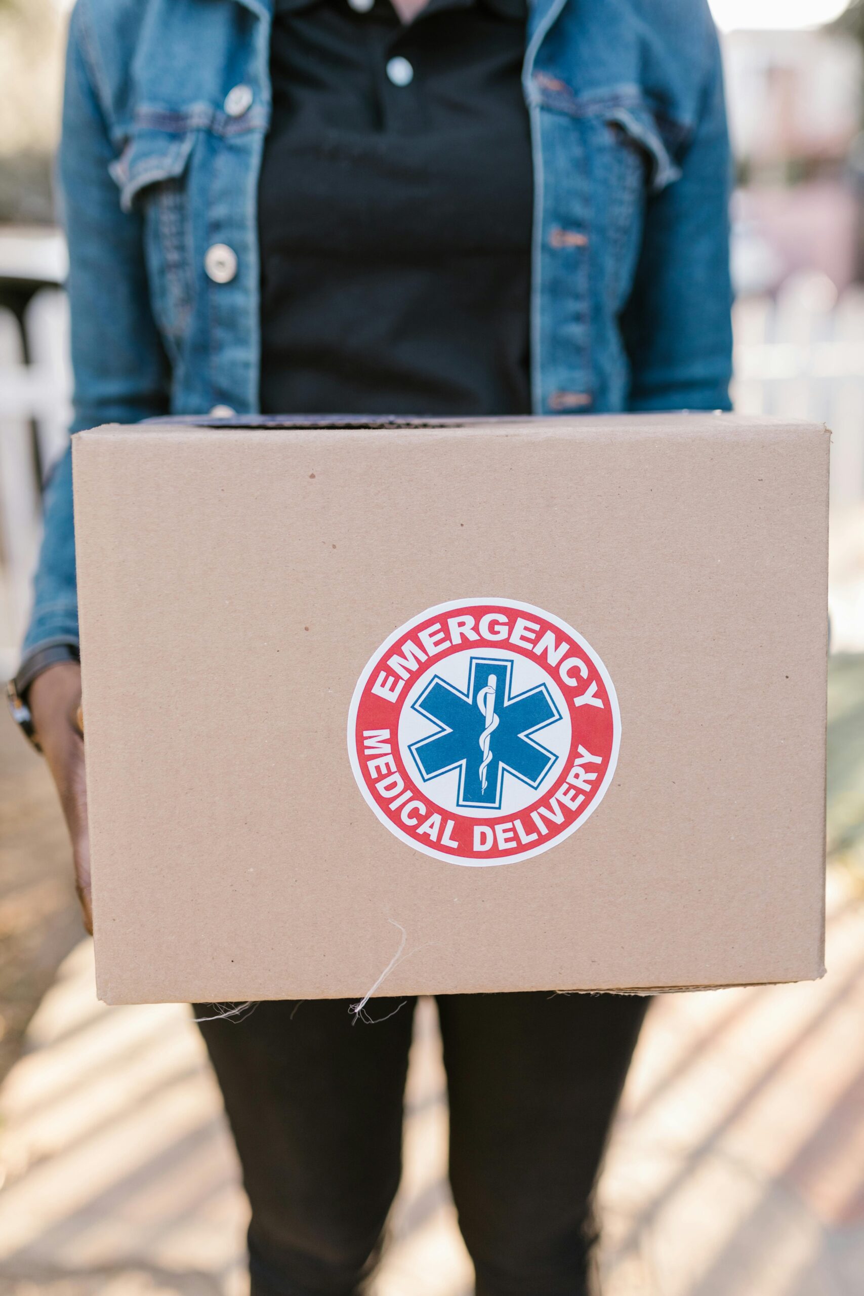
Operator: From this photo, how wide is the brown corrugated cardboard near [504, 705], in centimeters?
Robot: 38.1 cm
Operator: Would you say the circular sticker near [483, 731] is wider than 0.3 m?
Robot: No
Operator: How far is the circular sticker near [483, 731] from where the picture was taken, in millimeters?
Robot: 721 mm
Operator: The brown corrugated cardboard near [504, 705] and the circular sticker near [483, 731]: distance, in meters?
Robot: 0.017 m
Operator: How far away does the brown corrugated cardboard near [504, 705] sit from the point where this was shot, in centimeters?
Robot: 72.1 cm
